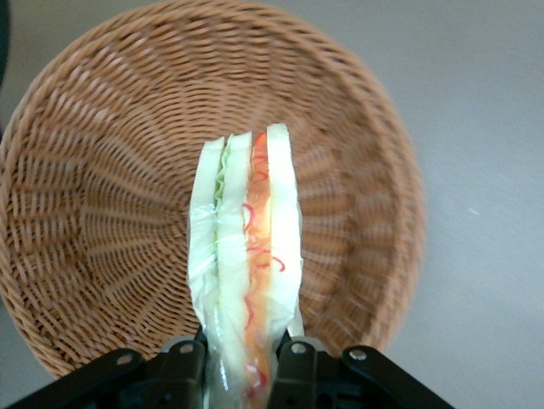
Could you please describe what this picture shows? A black gripper holds a sandwich in clear wrapping over a round brown wicker basket on a grey surface.
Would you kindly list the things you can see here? There is a wrapped sandwich, a round wicker basket, a black gripper and a plain grey surface.
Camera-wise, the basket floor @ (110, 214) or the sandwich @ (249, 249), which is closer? The sandwich.
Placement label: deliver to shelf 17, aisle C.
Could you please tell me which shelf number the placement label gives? The label gives shelf 17.
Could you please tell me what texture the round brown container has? Woven wicker
